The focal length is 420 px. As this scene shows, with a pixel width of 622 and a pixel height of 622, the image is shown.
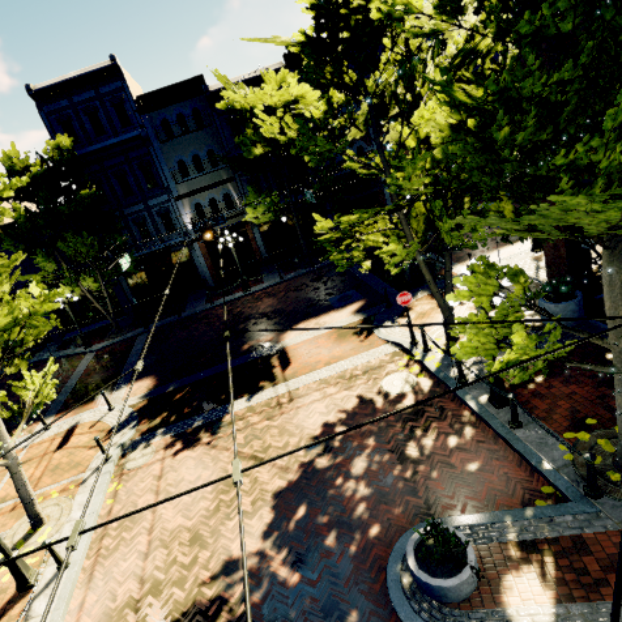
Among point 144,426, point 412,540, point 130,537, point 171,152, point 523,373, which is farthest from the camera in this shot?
point 171,152

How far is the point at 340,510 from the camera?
8992mm

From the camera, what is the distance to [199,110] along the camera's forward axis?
81.0 ft

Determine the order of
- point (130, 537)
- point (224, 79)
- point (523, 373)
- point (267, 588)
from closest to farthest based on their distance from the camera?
1. point (523, 373)
2. point (267, 588)
3. point (130, 537)
4. point (224, 79)

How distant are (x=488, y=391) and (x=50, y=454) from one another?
14.1 meters

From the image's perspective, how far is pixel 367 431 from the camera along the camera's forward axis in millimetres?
10916

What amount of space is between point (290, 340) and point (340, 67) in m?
10.0

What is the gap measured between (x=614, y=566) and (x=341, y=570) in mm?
4195

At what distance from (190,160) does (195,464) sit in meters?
19.9

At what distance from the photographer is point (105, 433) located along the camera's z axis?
47.6 ft

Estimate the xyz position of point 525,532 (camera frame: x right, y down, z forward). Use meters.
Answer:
(3.56, 3.70, 7.45)

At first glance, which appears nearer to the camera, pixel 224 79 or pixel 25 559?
pixel 25 559

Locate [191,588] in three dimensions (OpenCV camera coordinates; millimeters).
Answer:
(-2383, 5442, 8247)

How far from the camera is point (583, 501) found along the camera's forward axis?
767 cm

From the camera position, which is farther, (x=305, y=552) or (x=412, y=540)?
(x=305, y=552)

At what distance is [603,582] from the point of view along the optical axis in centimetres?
656

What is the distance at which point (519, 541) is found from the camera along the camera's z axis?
7370 millimetres

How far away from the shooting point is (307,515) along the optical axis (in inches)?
358

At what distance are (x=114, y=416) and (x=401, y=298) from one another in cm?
1134

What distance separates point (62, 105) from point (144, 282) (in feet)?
37.2

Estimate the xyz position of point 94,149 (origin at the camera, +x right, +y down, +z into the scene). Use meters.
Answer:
(-12.86, -9.57, 23.50)

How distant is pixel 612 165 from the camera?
4.09 meters

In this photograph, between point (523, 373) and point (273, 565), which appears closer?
point (523, 373)
